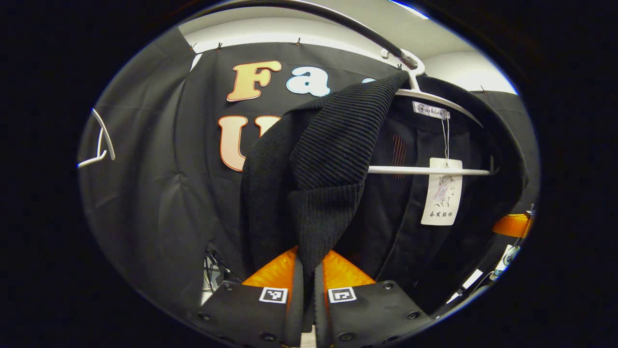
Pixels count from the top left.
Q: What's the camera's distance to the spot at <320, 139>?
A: around 4.7 inches
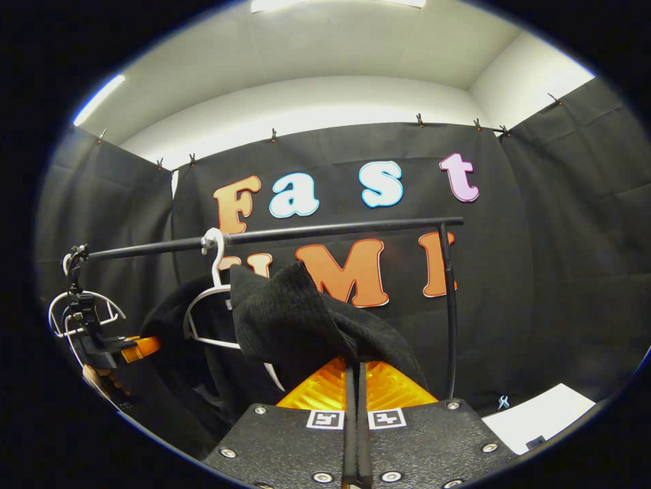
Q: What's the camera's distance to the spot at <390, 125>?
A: around 43.1 inches
